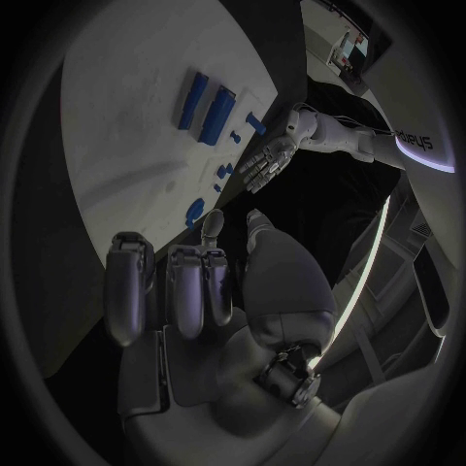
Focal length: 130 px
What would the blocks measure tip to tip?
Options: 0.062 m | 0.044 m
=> 0.062 m
